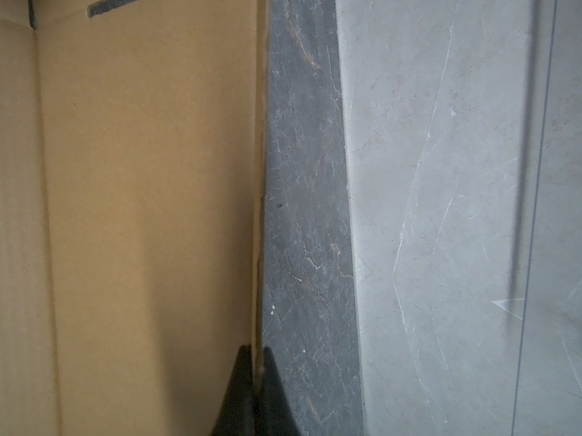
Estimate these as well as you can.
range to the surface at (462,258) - 40.3 cm.
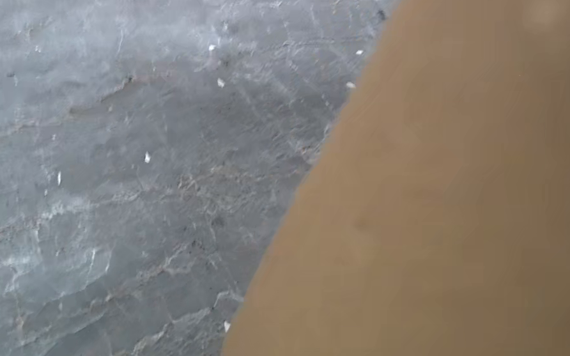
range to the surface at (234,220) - 18.9 cm.
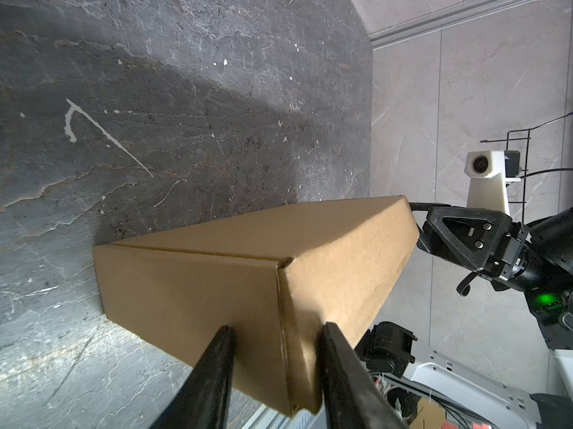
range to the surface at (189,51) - 21.7 cm.
